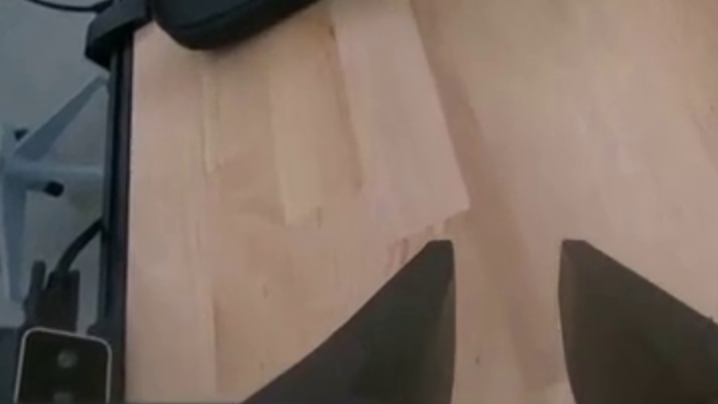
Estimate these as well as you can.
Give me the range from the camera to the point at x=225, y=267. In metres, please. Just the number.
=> 0.336
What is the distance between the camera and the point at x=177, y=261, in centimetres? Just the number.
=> 35.6
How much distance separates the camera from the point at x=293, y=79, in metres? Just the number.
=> 0.363
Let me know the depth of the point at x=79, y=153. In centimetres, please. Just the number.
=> 187.6
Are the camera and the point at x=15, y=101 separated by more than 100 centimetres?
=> yes
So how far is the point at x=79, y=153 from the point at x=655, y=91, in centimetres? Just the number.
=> 184.8
